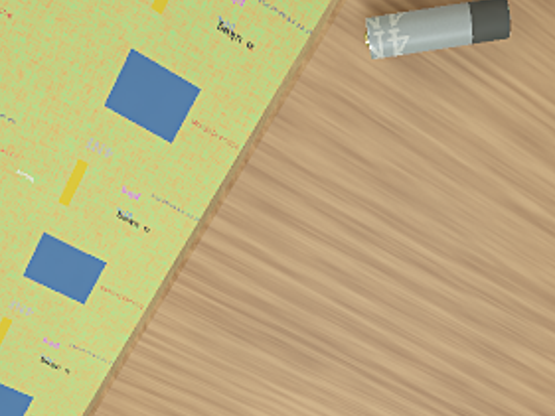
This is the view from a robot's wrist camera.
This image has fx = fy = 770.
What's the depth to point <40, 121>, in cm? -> It's about 113.6 centimetres away.
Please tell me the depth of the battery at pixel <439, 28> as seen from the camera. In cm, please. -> Depth: 27.5 centimetres.
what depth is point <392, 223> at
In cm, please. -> That's 32.7 centimetres.
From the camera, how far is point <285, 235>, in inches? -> Its depth is about 13.1 inches.
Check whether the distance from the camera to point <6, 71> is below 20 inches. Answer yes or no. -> No
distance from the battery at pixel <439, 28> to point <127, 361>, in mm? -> My estimate is 211 millimetres.
